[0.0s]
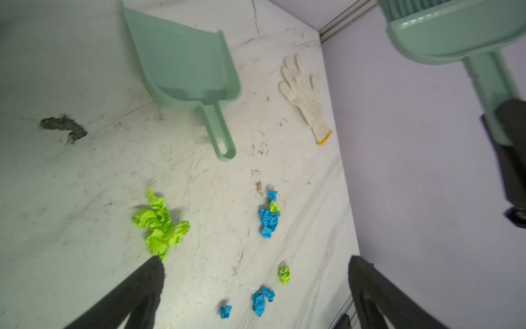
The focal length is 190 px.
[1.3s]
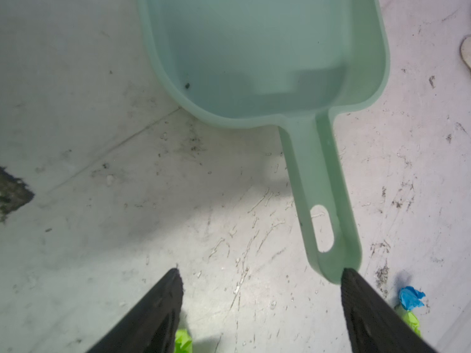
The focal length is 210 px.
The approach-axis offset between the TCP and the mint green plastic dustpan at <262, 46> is 4 inches.
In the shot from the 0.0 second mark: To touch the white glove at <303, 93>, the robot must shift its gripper 5 inches right, 1 inch up and 16 inches forward.
